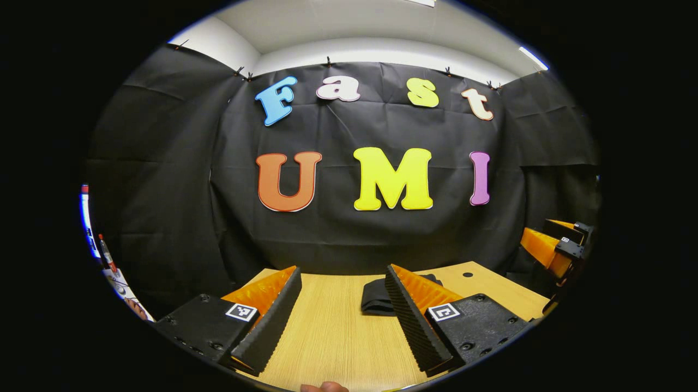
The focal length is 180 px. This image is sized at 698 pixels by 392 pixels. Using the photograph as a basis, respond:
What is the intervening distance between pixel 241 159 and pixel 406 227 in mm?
863

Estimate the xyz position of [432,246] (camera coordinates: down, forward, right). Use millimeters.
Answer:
(244, 704, 387)

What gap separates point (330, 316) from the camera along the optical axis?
1.383 feet

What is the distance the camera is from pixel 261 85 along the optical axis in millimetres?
739

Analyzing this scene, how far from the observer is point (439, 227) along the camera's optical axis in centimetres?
69.0

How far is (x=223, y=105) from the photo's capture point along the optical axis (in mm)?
726

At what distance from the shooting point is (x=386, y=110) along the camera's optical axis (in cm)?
68.3

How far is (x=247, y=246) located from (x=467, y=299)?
0.921 m

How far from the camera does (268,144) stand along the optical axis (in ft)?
2.445

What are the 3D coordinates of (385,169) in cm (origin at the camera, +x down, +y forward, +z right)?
(-14.1, 69.3, 15.7)

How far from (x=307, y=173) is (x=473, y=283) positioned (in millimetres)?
896

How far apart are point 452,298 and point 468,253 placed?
0.874m

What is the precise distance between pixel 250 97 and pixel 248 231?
871 mm

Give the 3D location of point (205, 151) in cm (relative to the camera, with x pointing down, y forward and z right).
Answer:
(-28.8, 66.3, -75.5)

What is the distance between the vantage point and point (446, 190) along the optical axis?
678mm

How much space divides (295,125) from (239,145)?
1.066 ft

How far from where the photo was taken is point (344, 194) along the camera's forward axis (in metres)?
0.720

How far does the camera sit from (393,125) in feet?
2.249
